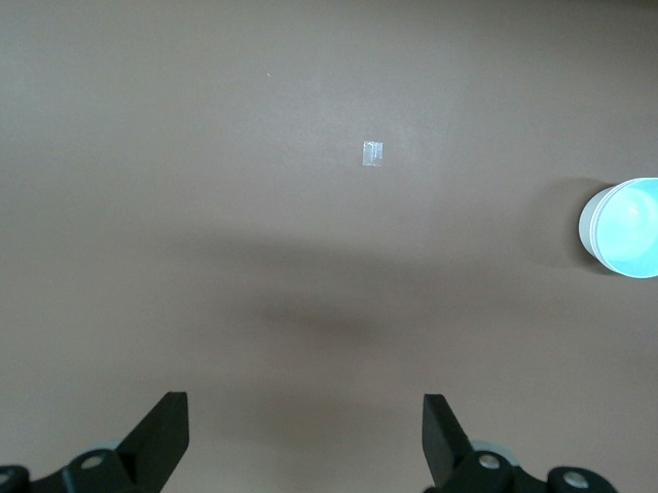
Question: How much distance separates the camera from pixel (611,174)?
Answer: Maybe 20.0 inches.

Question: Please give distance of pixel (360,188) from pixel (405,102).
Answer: roughly 4.8 inches

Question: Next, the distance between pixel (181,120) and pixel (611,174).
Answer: Straight line: 21.9 inches.

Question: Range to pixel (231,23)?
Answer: Depth: 19.1 inches.

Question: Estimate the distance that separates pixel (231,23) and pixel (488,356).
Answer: That's roughly 21.7 inches.

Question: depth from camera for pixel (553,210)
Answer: Somewhere near 20.4 inches.

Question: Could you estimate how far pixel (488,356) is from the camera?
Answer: The depth is 21.7 inches.

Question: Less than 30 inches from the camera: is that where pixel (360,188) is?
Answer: Yes

